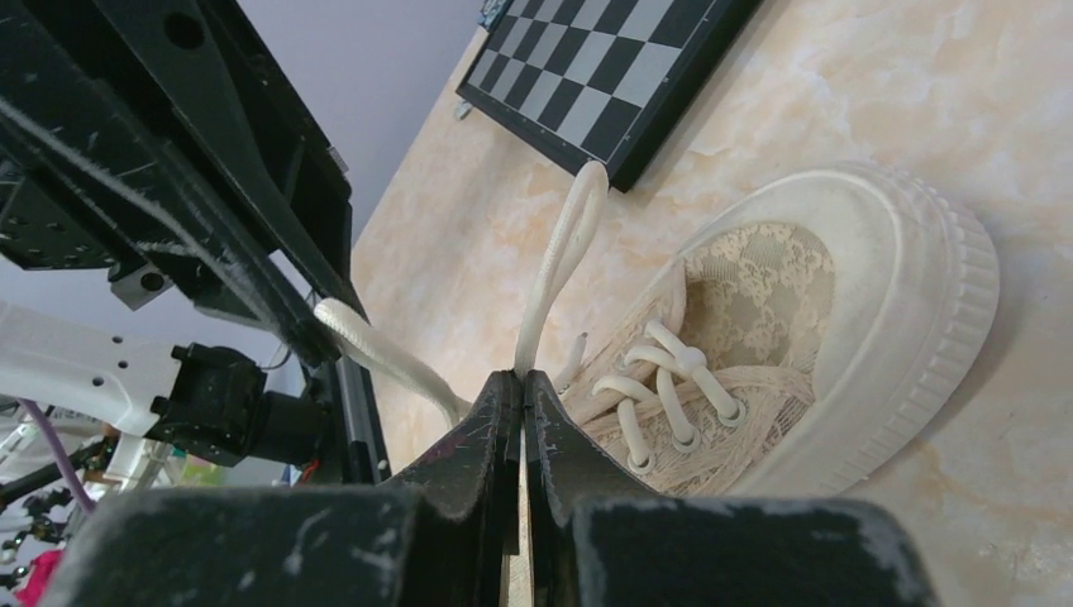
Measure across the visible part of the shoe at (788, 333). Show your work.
True span ~ 9.4 cm
Opposite edges: (688, 239), (905, 442)
Span in the image = sqrt((905 - 688)**2 + (442 - 239)**2) = 297 px
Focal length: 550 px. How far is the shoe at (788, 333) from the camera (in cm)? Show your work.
Depth = focal length * true span / span in the image = 550 * 9.4 / 297 = 17.4 cm
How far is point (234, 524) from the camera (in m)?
0.032
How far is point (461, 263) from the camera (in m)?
0.453
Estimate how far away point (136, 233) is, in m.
0.149
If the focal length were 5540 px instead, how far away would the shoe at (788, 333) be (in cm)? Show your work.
Depth = focal length * true span / span in the image = 5540 * 9.4 / 297 = 175.3 cm
